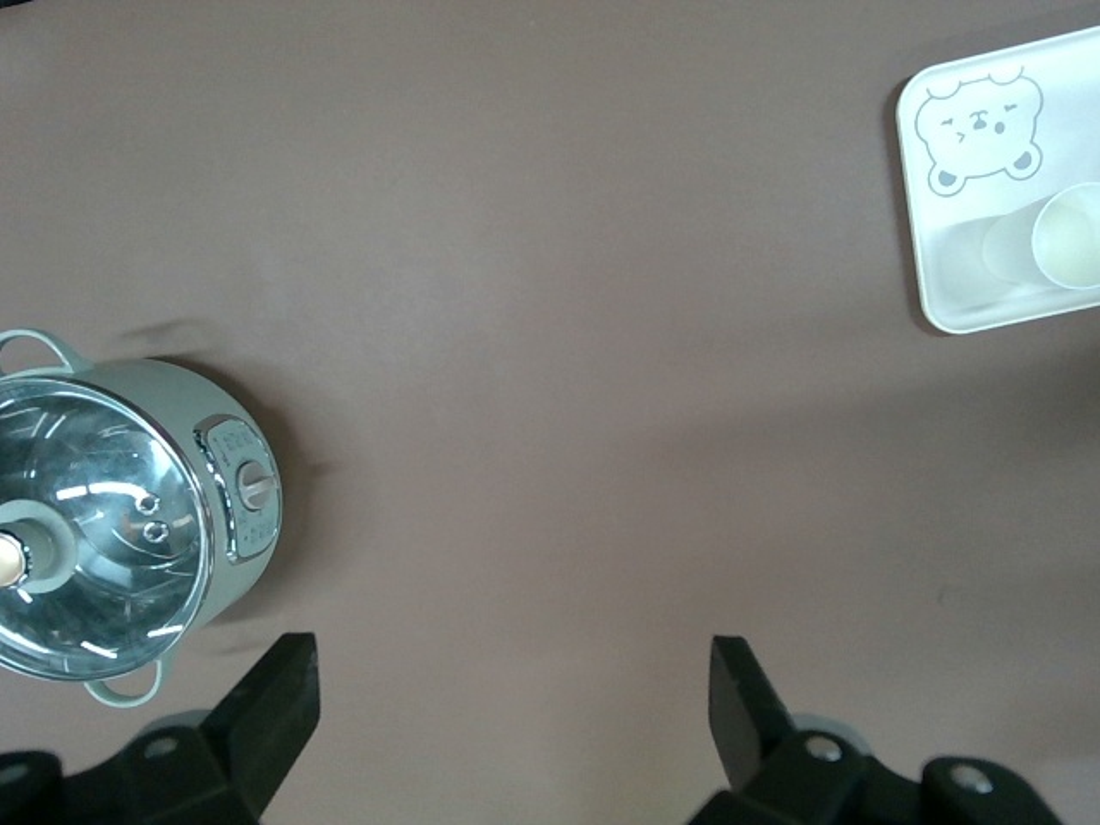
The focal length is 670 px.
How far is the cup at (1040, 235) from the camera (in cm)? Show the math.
True size ≈ 6.2 cm
Opposite edges: (1040, 200), (1040, 284)
Apparent size = 284 - 200 = 84 px
Distance = focal length · true size / apparent size = 670 · 6.2 / 84 = 49.5 cm
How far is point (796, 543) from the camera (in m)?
0.616
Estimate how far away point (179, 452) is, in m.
0.492
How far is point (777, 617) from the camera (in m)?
0.627
